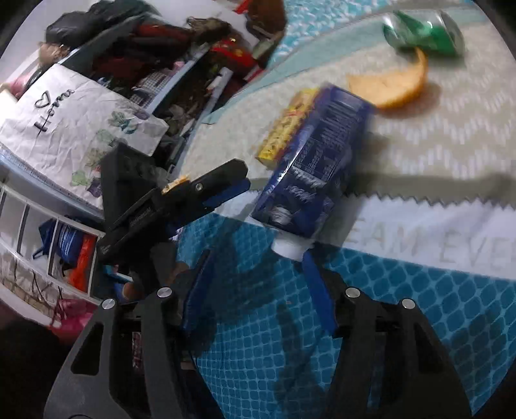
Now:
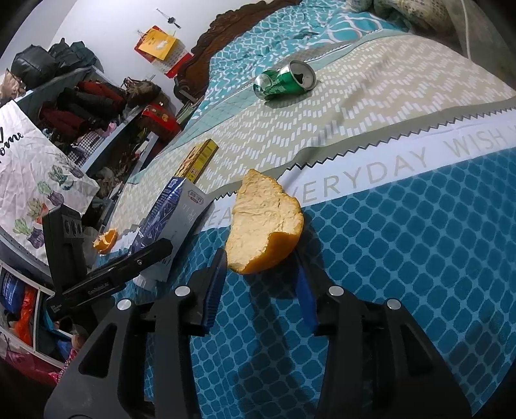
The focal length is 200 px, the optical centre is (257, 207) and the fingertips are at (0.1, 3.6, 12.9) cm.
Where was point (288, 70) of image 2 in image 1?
[441, 23]
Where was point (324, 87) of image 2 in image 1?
[480, 63]
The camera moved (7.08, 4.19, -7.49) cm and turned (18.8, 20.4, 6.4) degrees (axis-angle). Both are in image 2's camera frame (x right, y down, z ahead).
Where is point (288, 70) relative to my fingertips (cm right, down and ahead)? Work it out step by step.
Same point in image 1: (441, 23)
Lens distortion: too large to triangulate
Estimated depth: about 23.9 cm
Right of the camera: about 4.6 cm
Down from the camera: about -20.0 cm
From the fingertips = (right, down, depth) - fingertips = (4.6, -20.0, 23.9) - (0.1, 3.6, 12.9) = (4.5, -23.6, 11.0) cm
Between the fingers? no
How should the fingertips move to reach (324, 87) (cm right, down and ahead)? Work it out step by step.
Same point in image 1: (480, 63)
Lens distortion: too large to triangulate
Estimated depth: about 23.8 cm
Right of the camera: about 9.7 cm
Down from the camera: about -17.2 cm
From the fingertips = (right, down, depth) - fingertips = (9.7, -17.2, 23.8) - (0.1, 3.6, 12.9) = (9.6, -20.8, 10.9) cm
Between the fingers? no
